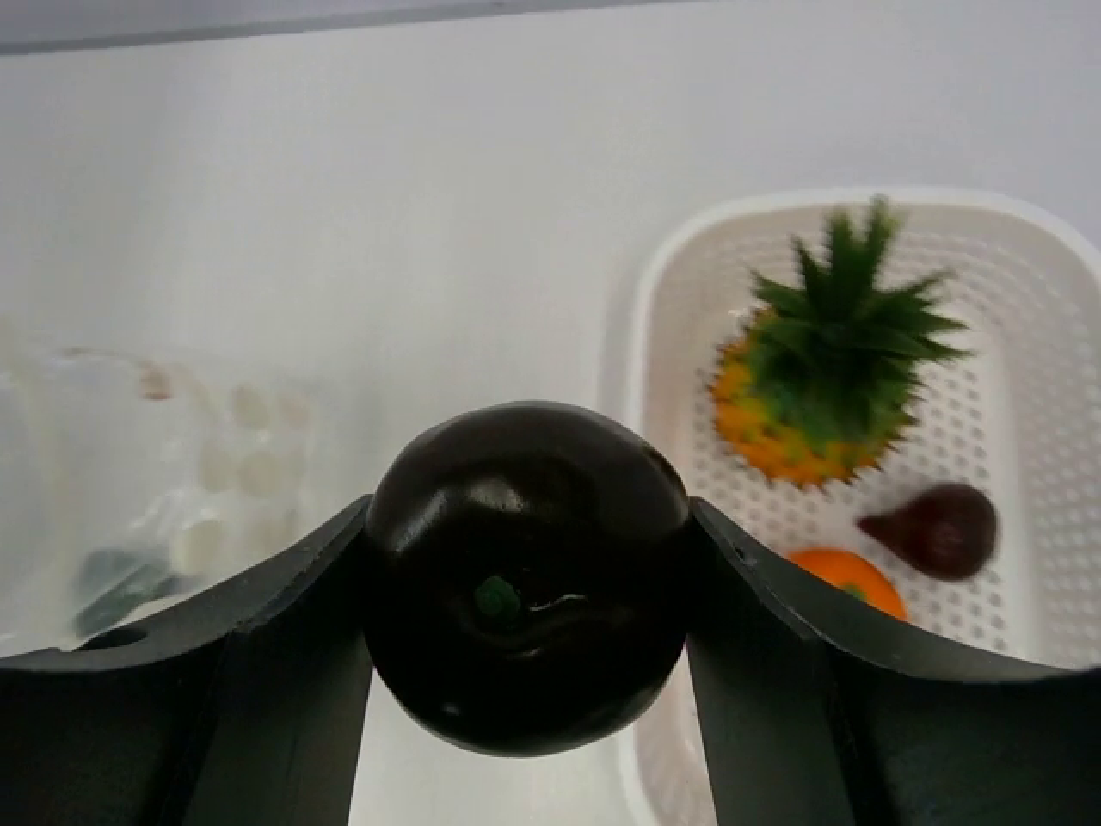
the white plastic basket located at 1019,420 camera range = 385 mm.
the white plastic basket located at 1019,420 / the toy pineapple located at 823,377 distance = 187 mm.
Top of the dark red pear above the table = 52 mm.
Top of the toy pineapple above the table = 188 mm.
